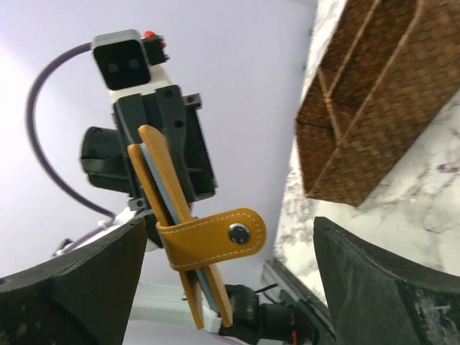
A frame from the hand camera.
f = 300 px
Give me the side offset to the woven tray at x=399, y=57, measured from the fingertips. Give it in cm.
right 14.8 cm

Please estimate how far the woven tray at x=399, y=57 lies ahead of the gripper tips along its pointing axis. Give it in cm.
17.5 cm

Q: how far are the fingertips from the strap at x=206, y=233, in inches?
0.7 in

